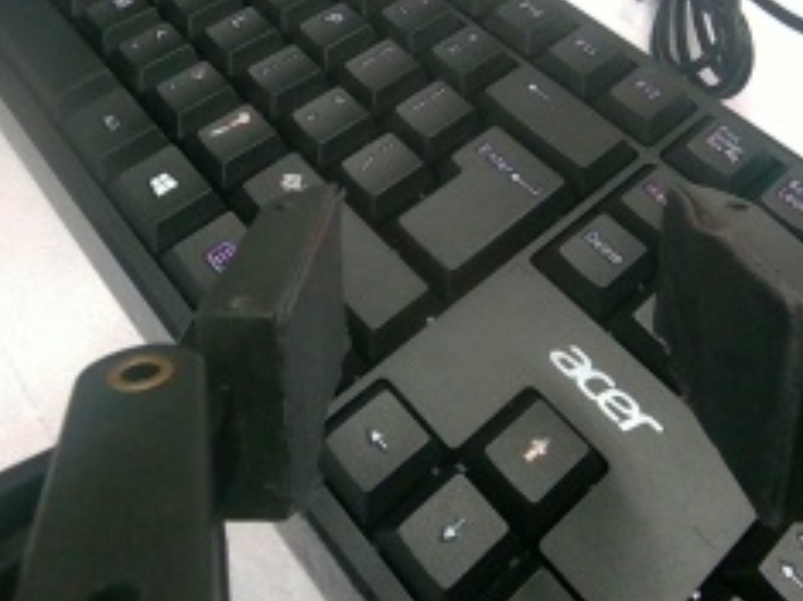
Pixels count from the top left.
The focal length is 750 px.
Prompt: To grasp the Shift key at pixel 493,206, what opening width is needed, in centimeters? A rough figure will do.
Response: 2 cm.

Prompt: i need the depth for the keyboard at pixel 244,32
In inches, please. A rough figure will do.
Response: 7 in.

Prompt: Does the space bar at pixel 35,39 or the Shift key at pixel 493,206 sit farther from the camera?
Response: The space bar.

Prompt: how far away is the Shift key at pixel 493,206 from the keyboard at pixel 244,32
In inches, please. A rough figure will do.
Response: 3 in.

